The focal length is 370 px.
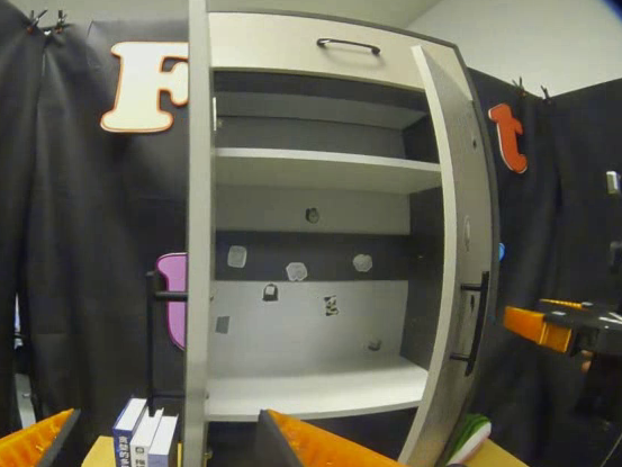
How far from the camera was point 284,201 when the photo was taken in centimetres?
76.5

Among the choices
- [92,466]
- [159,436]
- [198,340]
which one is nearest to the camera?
[198,340]

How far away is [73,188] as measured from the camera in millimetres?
684

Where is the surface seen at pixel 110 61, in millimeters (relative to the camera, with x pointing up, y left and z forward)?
(519, 454, 716)

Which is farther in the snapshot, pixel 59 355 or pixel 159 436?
pixel 59 355

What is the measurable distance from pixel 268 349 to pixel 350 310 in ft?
0.688

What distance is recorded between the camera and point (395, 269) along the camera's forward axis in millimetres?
836

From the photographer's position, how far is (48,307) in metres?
0.624

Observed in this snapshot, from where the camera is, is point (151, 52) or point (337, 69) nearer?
point (337, 69)

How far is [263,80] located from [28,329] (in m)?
0.777

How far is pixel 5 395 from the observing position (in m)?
0.461

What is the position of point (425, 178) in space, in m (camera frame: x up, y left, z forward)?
(0.120, -0.233, 0.680)

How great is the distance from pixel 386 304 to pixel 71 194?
2.604 ft

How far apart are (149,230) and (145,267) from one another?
10.0cm

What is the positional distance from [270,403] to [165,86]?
81.0 cm

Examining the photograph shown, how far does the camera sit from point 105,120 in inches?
27.81

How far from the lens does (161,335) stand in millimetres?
767

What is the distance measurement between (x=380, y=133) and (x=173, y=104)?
1.646 ft

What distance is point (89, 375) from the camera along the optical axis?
2.260 feet

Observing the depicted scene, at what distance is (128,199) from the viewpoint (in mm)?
741

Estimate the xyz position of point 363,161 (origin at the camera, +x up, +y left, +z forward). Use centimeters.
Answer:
(13.0, -9.2, 57.6)

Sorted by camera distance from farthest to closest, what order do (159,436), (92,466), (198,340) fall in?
1. (92,466)
2. (159,436)
3. (198,340)

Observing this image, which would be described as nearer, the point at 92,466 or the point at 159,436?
the point at 159,436
